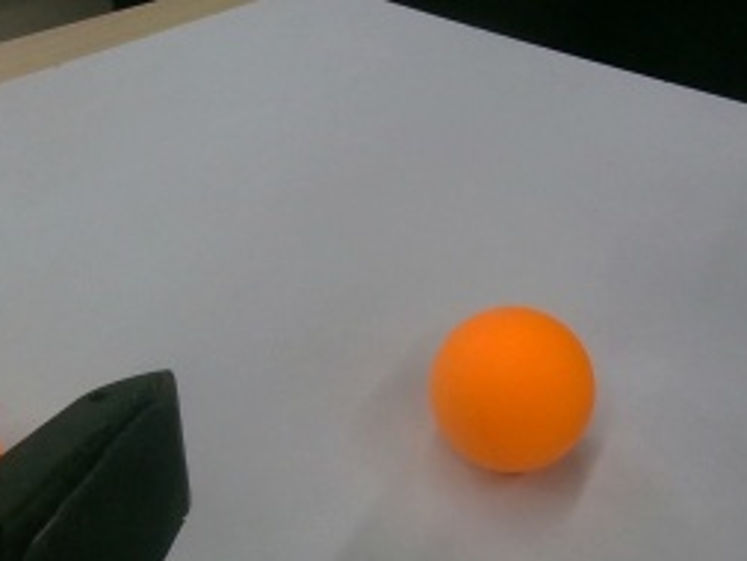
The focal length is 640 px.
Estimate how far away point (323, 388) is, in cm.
18.2
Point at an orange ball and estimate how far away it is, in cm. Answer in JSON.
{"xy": [515, 373], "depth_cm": 14.1}
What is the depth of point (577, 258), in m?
0.233
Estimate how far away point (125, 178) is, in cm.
24.9
